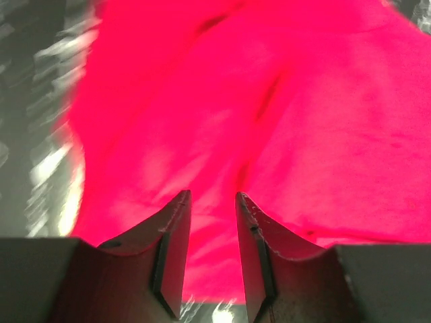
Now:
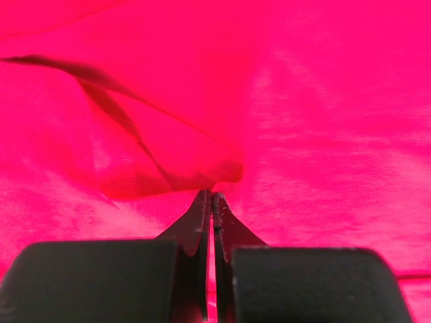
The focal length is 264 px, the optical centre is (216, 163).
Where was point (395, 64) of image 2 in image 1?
[408, 105]
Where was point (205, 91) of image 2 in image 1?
[330, 90]
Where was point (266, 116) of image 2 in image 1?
[351, 113]
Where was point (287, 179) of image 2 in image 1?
[349, 154]
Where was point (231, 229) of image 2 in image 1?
on the gripper
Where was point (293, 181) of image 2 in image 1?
[351, 156]
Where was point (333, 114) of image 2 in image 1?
[379, 122]
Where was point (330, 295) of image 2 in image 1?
on the gripper
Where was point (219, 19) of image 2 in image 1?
[349, 56]
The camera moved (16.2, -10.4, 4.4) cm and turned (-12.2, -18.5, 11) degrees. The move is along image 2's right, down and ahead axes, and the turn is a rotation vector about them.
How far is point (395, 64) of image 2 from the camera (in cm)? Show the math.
Match in image 1: (408, 105)
Lens distortion: small
Without the rotation = (408, 105) rotated by (12.2, 18.5, -11) degrees = (593, -65)
Parallax in x = 593 - 395 = 198 px
Pixels from centre = 593 - 216 = 377 px
Depth = (focal length * move right - pixels from centre * move ahead) / parallax = (264 * 16.2 - 377 * 4.4) / 198 = (4276.8 - 1658.8) / 198 = 2618 / 198 = 13.2 cm
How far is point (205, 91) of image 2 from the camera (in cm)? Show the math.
Match in image 1: (330, 90)
Lens distortion: small
Without the rotation = (330, 90) rotated by (12.2, 18.5, -11) degrees = (444, -41)
Parallax in x = 444 - 205 = 239 px
Pixels from centre = 444 - 216 = 228 px
Depth = (focal length * move right - pixels from centre * move ahead) / parallax = (264 * 16.2 - 228 * 4.4) / 239 = (4276.8 - 1003.2) / 239 = 3273.6 / 239 = 13.7 cm
